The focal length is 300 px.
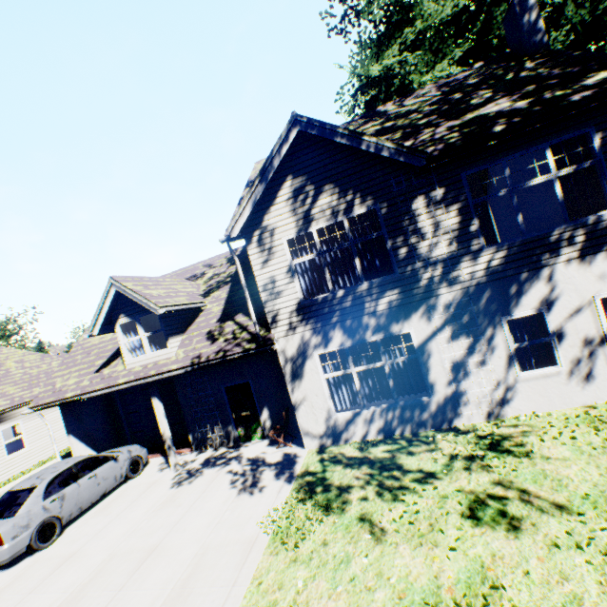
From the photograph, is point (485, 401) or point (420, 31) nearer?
point (485, 401)

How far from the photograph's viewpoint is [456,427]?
812cm

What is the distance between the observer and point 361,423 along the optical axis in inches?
348

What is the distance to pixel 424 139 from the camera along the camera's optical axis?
8580 mm

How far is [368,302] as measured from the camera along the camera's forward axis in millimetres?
8547

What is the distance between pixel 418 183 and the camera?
8012mm

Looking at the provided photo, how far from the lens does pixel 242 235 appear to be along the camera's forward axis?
911 centimetres

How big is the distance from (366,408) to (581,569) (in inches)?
205

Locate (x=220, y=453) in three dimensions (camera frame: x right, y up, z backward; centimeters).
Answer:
(-298, -536, -1092)

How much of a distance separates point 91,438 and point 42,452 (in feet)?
24.4

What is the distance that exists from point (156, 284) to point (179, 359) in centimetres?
315

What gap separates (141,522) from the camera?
795 cm

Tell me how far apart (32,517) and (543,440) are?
12596 mm

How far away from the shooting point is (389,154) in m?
7.66

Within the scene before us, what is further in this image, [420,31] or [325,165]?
[420,31]

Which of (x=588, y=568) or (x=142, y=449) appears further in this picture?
(x=142, y=449)

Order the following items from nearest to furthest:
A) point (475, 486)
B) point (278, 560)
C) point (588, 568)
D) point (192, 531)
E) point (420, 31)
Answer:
1. point (588, 568)
2. point (278, 560)
3. point (475, 486)
4. point (192, 531)
5. point (420, 31)

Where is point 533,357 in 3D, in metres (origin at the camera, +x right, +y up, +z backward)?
(6.01, -1.40, -7.97)

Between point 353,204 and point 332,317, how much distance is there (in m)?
3.23

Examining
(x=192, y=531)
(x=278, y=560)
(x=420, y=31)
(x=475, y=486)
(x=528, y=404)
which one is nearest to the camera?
(x=278, y=560)

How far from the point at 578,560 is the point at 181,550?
6.94 m

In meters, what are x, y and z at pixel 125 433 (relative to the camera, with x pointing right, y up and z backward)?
(-8.31, -6.04, -14.19)

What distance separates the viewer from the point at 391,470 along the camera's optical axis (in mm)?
7106
